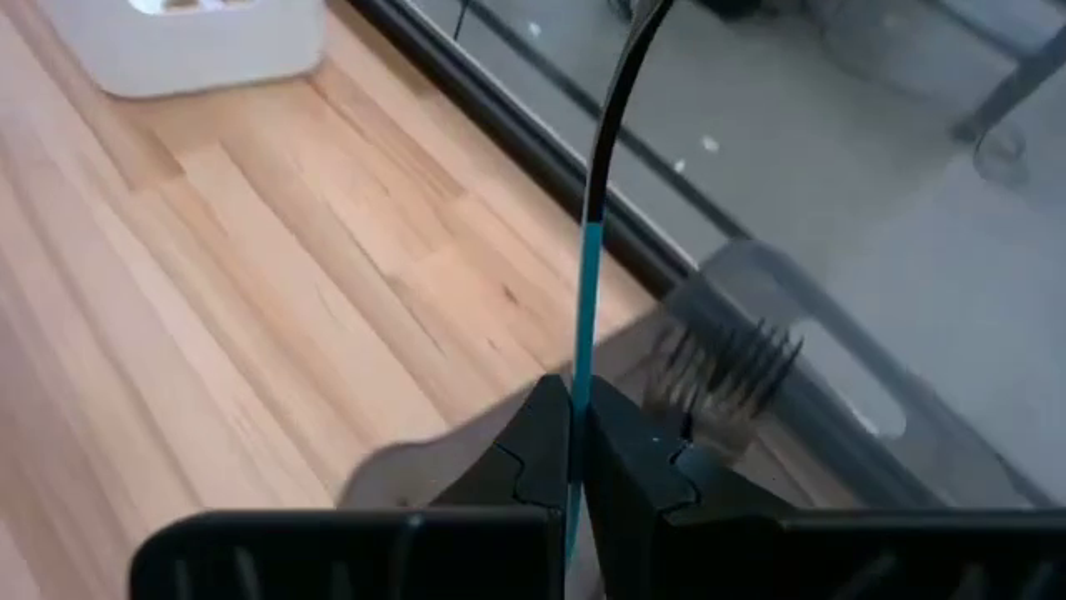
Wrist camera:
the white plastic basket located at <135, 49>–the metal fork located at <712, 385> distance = 33 centimetres.
